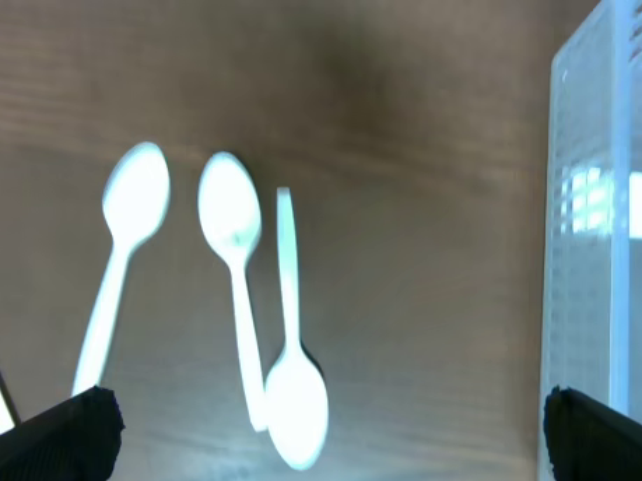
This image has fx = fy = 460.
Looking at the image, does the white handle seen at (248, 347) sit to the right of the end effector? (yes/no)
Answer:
No.
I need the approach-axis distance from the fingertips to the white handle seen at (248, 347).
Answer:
0.159 m.
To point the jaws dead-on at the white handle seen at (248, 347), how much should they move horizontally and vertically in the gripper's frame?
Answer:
Left 0.050 m, down 0.107 m.
